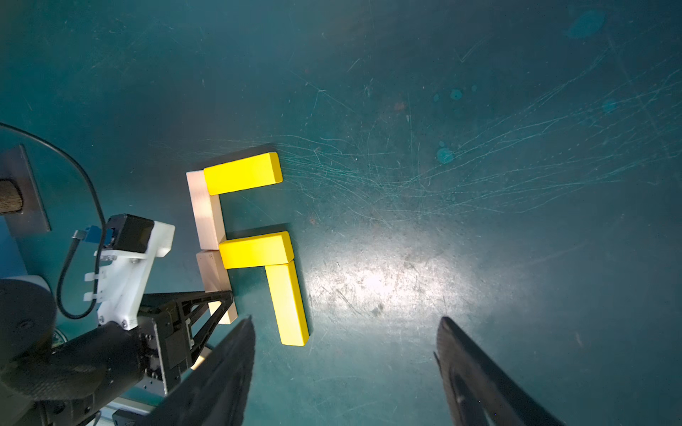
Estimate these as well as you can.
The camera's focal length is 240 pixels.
- The yellow bar at (242,173) and the surface at (499,185): which of them is farther from the lens? Tell me briefly.
- The yellow bar at (242,173) is more distant.
- Which sits further from the lens, the surface at (83,358) or the surface at (167,408)? Tell me briefly.
- Probably the surface at (83,358).
- The surface at (111,228) or the surface at (621,201), farther from camera? Tell me briefly.
- The surface at (111,228) is further away.
- Looking at this photo, what's the depth of the surface at (124,344)? Tell me briefly.
- Somewhere near 19.6 cm.
- What's the as-the-crow-flies distance from the surface at (100,335) to the yellow bar at (242,173)? Tell me briefly.
- Somewhere around 16.8 cm.
- Please estimate how far the surface at (621,201) lies from the surface at (167,408). Tell me briefly.
- ~27.3 cm
- What's the as-the-crow-flies distance from the surface at (83,358) to the surface at (124,344)? Tell me briefly.
- My estimate is 2.4 cm.
